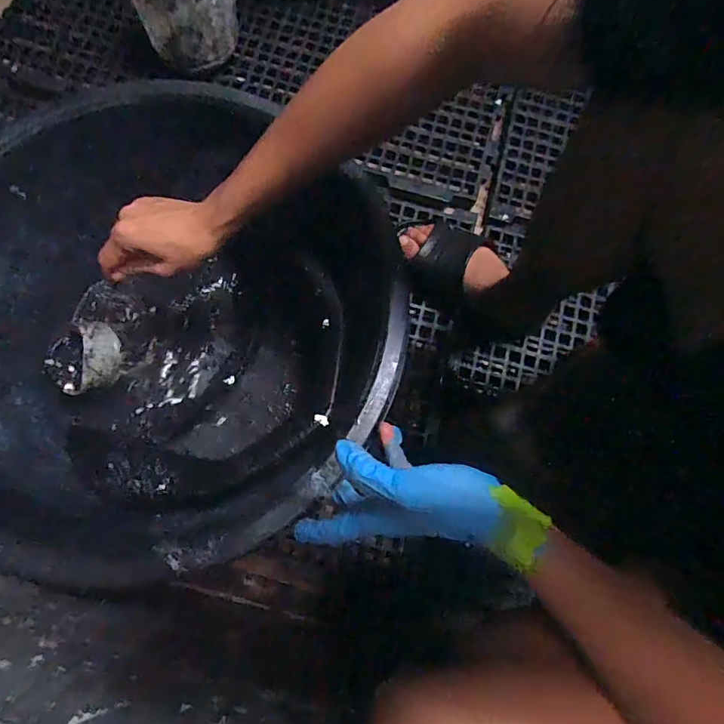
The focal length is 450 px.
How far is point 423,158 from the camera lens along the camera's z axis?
0.793m

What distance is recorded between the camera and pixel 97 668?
367mm

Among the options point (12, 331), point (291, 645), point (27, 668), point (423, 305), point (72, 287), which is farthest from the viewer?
point (423, 305)

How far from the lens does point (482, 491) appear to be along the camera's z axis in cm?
29.5

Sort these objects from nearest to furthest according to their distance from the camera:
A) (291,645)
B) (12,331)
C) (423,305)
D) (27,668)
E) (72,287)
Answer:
1. (27,668)
2. (291,645)
3. (12,331)
4. (72,287)
5. (423,305)

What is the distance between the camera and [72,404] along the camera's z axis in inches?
22.73

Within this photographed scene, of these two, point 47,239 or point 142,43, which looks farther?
point 142,43

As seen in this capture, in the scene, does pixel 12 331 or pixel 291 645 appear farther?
pixel 12 331

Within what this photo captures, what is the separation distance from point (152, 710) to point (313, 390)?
1.312 feet

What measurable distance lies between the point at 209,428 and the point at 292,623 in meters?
0.283

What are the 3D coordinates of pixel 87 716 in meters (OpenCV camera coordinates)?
(-0.201, 0.259, 0.306)

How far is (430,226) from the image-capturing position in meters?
0.712

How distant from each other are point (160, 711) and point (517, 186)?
2.837ft

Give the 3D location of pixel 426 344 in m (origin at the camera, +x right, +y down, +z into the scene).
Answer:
(0.103, -0.027, 0.735)

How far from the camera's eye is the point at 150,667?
1.271 ft

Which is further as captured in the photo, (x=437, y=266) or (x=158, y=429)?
(x=437, y=266)

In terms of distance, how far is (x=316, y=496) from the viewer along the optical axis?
1.309 ft

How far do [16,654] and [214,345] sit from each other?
421mm

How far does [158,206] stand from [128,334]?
0.934ft

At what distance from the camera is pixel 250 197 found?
394mm

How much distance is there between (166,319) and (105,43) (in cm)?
54.6

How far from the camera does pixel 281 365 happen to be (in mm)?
663

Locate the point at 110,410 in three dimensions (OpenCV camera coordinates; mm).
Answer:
(-354, 68, 599)
